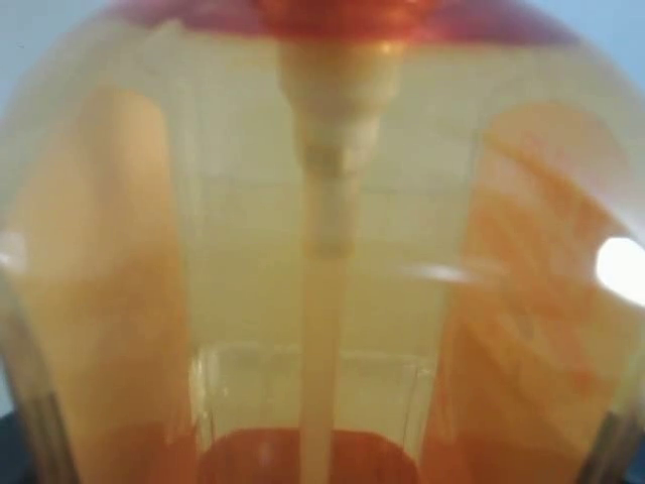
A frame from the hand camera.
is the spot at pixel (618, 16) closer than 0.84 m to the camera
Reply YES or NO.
YES
